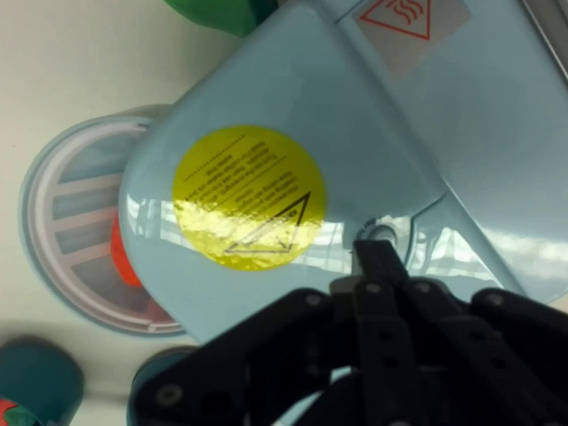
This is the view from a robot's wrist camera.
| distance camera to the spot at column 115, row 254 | 21.8 cm |
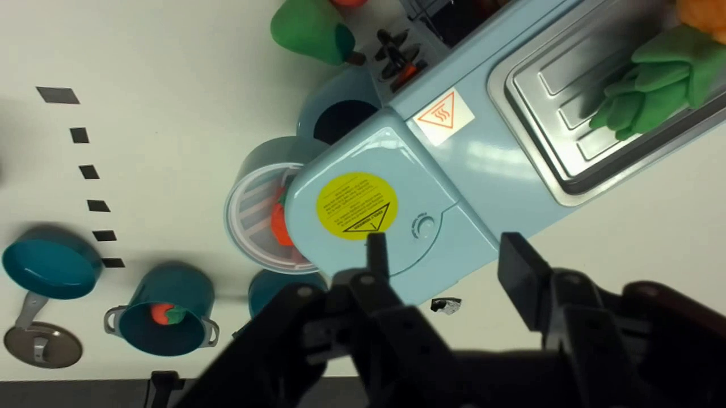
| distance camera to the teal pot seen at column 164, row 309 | 60.3 cm |
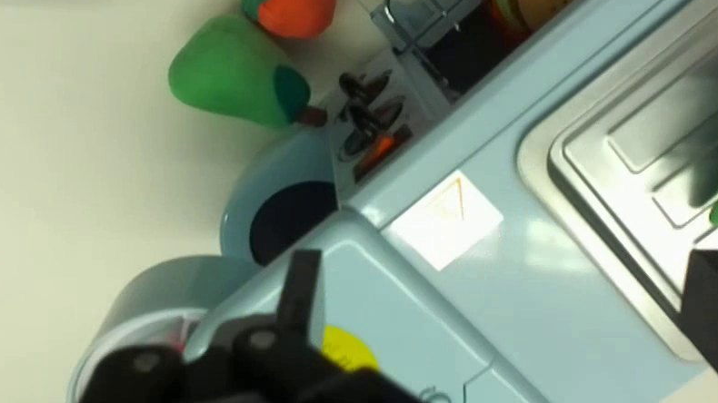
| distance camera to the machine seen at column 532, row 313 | 29.1 cm |
